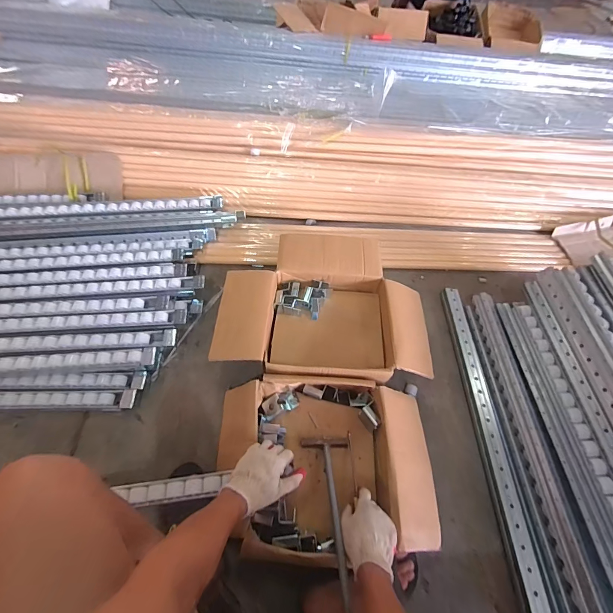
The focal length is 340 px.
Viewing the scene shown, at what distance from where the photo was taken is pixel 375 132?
1214mm

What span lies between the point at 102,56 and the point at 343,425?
6.234 ft

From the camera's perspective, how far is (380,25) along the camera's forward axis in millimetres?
1491

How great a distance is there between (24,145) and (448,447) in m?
1.585

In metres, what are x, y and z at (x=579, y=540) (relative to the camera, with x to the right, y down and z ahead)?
(0.563, 0.480, 0.725)

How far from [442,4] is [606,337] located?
2065 mm

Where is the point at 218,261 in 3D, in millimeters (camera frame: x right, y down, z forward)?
(-284, -148, 1087)

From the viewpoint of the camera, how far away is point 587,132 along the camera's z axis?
4.586ft

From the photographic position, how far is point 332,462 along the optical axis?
77.4cm

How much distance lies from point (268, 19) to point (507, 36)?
1454mm

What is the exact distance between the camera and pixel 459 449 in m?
0.852

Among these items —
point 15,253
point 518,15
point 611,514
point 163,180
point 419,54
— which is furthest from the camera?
point 518,15

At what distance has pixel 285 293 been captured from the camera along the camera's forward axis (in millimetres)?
953

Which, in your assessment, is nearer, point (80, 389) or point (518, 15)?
point (80, 389)

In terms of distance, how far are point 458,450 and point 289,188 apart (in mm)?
959

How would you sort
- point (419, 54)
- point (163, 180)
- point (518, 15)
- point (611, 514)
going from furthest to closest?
point (518, 15) → point (419, 54) → point (163, 180) → point (611, 514)

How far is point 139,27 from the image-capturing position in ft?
4.894

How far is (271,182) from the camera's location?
1.202m

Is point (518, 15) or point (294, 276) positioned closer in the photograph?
point (294, 276)

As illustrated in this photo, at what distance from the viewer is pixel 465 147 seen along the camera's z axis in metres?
1.253

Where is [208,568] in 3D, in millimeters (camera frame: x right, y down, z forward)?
(-117, 310, 424)

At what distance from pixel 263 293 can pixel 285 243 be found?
178 mm

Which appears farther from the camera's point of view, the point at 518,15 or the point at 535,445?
the point at 518,15
